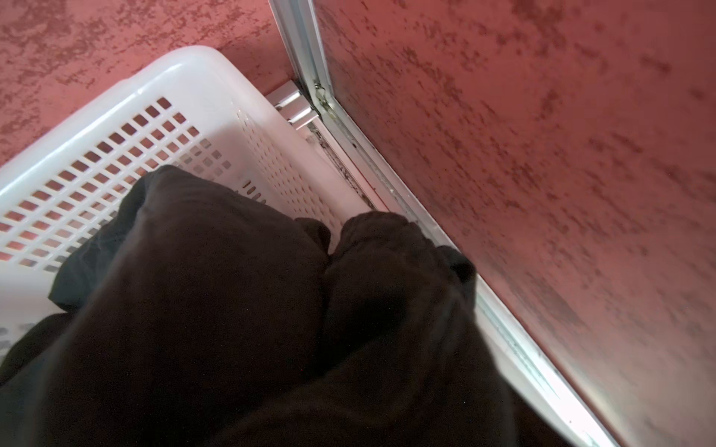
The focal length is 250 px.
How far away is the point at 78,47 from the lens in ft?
0.649

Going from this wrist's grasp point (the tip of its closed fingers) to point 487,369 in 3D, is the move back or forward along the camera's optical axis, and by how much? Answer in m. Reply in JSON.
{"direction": "back", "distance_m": 0.034}

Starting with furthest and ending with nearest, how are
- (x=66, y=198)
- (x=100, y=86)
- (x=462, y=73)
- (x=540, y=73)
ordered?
(x=100, y=86) > (x=66, y=198) > (x=462, y=73) > (x=540, y=73)

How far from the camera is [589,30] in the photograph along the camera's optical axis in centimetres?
8.2

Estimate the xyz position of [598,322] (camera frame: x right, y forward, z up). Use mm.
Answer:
(145, 149, -59)

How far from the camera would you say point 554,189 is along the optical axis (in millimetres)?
126

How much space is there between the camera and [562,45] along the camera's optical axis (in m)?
0.090

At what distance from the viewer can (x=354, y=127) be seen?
31.0cm

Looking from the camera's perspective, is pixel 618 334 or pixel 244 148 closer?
pixel 618 334

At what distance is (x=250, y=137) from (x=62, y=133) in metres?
0.117

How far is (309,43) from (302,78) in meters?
0.041

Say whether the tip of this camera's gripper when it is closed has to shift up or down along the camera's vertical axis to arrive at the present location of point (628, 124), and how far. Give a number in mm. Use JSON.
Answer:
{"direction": "up", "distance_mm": 80}

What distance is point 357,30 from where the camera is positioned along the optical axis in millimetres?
204

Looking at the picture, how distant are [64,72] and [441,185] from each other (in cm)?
32.2

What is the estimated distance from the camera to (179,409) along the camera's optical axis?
0.056m

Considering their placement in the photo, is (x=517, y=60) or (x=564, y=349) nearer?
(x=517, y=60)

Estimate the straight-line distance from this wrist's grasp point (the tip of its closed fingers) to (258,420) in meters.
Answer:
0.050

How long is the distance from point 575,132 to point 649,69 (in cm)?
2.9

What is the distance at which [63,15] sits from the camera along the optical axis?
0.182 metres

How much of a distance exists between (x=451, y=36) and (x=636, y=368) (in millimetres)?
204

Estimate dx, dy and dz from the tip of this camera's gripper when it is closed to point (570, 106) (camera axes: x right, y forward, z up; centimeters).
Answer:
(8.7, 0.5, 9.1)

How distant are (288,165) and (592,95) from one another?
146 millimetres

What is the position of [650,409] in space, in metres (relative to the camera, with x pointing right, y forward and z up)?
(0.182, 0.154, -0.111)

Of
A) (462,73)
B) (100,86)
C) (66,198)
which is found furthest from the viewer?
(100,86)

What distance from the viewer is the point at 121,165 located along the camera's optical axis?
191 mm

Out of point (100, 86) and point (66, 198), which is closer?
point (66, 198)

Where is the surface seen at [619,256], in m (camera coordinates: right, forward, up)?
(0.122, 0.115, -0.017)
